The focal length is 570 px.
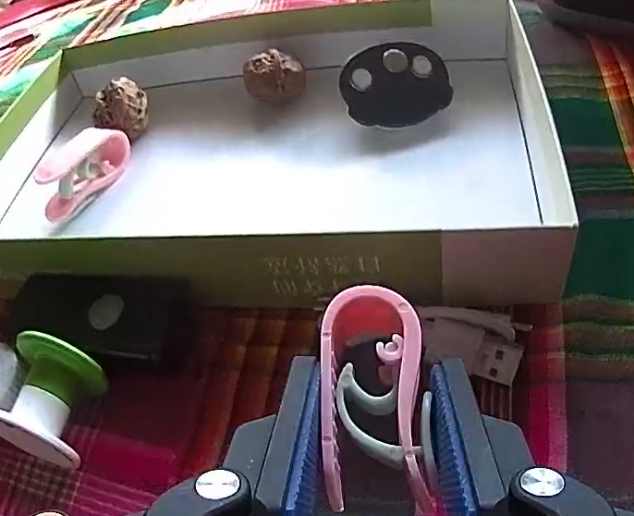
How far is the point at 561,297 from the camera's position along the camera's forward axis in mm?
161

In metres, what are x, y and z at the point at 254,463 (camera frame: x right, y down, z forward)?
(-0.011, 0.034, 0.089)

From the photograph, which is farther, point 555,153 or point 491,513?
point 555,153

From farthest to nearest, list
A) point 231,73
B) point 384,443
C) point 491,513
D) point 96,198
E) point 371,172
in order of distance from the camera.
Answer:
point 231,73
point 96,198
point 371,172
point 384,443
point 491,513

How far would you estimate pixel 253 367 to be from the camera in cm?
17.3

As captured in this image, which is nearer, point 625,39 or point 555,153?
point 555,153

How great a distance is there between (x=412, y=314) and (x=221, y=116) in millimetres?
174

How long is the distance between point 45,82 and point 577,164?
262 millimetres

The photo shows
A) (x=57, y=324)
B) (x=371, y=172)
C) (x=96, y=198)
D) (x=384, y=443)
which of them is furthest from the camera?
(x=96, y=198)

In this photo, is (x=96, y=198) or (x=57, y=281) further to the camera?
(x=96, y=198)

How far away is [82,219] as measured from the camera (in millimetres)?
232

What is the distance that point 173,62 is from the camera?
0.281 metres

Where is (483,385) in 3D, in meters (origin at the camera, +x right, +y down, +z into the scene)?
(0.047, 0.037, 0.155)

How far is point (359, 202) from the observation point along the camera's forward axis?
0.685 ft

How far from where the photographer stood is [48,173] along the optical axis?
21.8cm

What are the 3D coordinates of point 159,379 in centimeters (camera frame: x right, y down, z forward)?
(-5.1, 3.9, 17.6)

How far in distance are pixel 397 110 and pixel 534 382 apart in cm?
12.5

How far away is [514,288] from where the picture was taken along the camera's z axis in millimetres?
159

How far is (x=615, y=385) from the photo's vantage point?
0.472 ft

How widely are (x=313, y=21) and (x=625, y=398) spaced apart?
210 mm

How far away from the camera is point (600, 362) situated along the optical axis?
150mm

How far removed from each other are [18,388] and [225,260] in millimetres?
83
